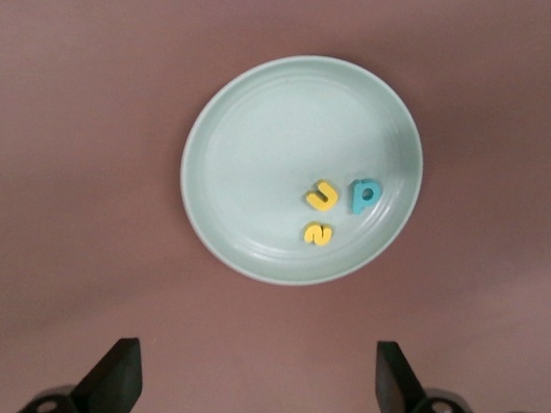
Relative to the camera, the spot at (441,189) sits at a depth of 0.368 m.
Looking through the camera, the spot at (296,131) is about 0.331 m away.
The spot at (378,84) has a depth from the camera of 0.301 m.
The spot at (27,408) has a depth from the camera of 0.106 m.
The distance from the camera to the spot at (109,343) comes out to 0.410 m.
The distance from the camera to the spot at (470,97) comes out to 0.334 m.
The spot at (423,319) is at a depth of 0.433 m.
